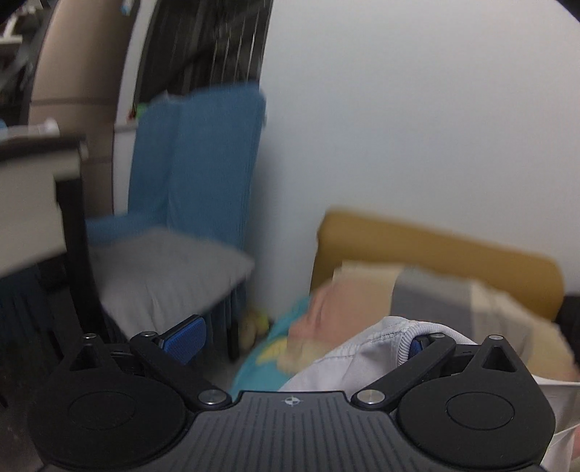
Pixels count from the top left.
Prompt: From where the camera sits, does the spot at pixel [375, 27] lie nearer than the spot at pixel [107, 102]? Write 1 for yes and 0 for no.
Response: 1

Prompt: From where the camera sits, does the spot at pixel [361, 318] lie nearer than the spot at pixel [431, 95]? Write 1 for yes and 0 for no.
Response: 1

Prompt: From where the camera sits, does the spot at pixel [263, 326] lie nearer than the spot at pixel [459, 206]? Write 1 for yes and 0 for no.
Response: 0

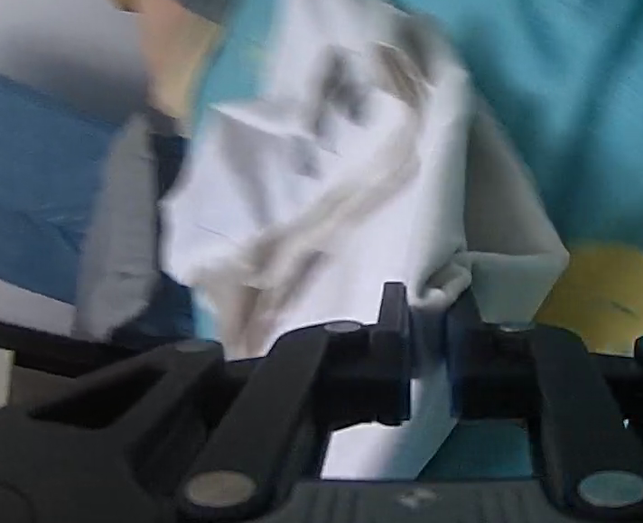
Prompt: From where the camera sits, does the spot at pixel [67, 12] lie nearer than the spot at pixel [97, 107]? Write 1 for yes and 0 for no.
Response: 1

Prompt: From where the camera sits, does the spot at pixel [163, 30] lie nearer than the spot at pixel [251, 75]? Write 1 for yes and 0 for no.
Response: 0

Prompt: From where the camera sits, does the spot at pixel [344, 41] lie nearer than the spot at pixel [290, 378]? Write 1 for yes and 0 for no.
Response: 0

